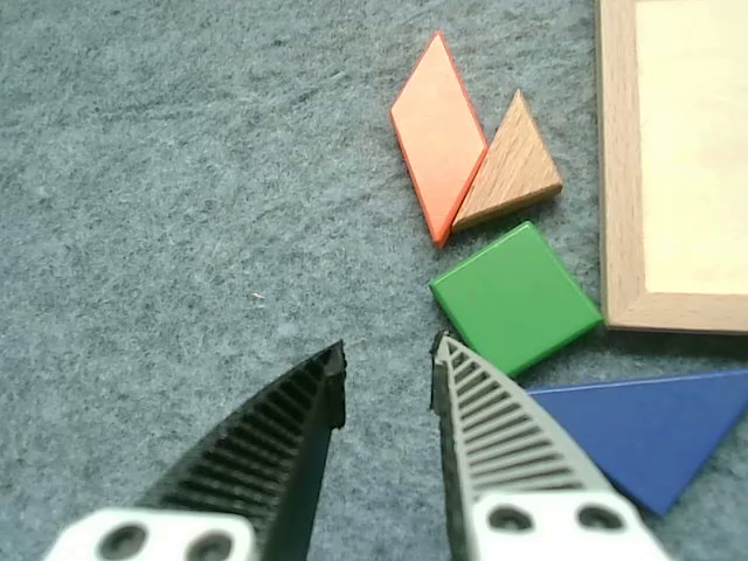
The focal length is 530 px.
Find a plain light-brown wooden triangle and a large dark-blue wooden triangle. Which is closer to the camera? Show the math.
Plain light-brown wooden triangle: at (508, 175), depth ≈ 15.8 cm
Large dark-blue wooden triangle: at (631, 427), depth ≈ 13.5 cm
Depths: 13.5 < 15.8
Closer to the camera: large dark-blue wooden triangle
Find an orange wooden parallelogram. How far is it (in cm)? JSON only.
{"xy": [438, 133], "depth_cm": 16.6}
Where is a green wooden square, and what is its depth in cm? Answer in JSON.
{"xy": [514, 298], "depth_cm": 14.9}
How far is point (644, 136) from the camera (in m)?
0.158
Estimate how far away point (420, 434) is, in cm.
15.5
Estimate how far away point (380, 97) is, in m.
0.185
